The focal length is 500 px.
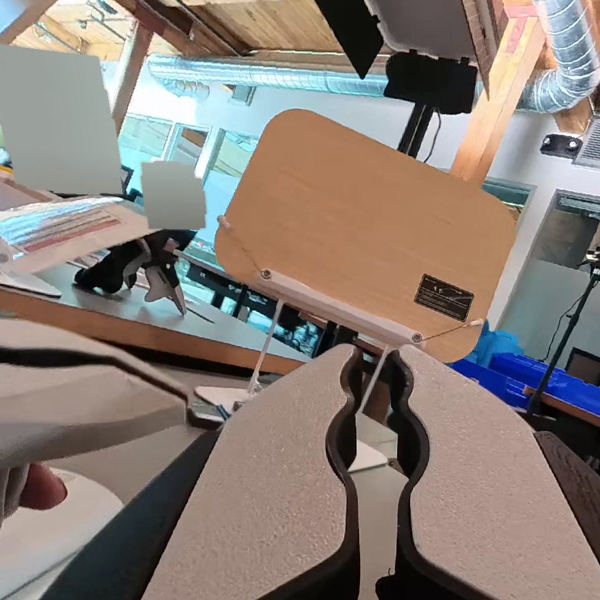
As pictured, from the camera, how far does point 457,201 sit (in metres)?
0.640

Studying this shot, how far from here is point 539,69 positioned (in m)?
3.501

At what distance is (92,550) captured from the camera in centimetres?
7.3

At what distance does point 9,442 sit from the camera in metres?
0.117

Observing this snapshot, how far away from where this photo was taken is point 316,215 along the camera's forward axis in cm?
63.3

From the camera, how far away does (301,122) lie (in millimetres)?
667

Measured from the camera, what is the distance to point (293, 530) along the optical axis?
72mm

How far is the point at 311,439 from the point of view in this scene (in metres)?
0.091
